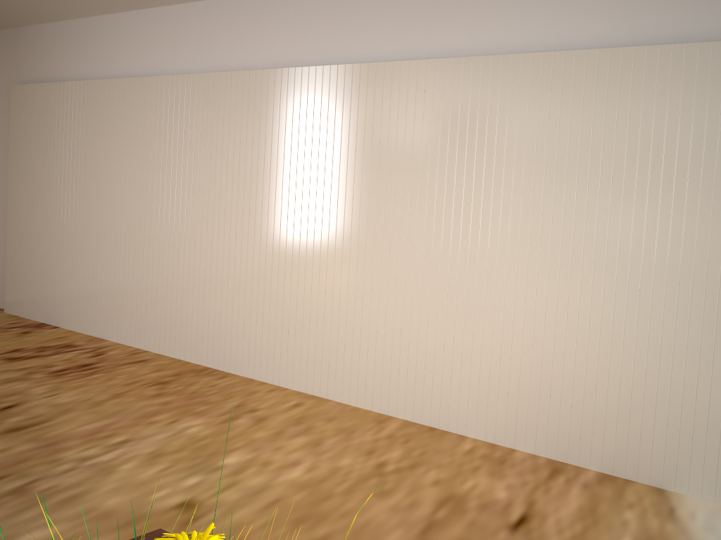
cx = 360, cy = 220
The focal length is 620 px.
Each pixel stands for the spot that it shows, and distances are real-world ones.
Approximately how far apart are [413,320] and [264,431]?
3.13 ft

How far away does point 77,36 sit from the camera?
193 inches

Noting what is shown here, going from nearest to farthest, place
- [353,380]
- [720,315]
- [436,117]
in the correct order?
1. [720,315]
2. [436,117]
3. [353,380]

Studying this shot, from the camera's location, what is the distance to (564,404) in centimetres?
296

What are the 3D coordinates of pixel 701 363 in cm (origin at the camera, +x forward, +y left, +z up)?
(266, -146, -61)

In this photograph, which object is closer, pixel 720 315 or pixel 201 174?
pixel 720 315

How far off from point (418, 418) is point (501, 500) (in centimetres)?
85

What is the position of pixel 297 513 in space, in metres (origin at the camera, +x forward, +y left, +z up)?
(2.36, 0.24, -1.12)

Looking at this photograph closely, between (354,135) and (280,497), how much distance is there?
1925mm

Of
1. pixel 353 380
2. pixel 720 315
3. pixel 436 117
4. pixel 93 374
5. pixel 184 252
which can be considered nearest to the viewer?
pixel 720 315

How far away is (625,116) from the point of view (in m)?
2.80

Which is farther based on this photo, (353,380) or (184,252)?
(184,252)

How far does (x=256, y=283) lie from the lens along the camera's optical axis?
3.92 m

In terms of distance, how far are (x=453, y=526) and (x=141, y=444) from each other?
1.47m

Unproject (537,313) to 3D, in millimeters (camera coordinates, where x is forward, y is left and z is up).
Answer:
(3014, -858, -451)

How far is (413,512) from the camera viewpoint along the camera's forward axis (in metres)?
2.42

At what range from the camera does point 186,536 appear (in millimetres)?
477

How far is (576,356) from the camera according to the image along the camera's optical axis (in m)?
2.92

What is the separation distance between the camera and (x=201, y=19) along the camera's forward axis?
4221 mm

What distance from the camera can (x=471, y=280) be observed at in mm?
3185

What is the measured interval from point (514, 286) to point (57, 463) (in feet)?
7.26

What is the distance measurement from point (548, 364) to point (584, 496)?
0.59 meters

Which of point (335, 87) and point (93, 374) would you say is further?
point (93, 374)
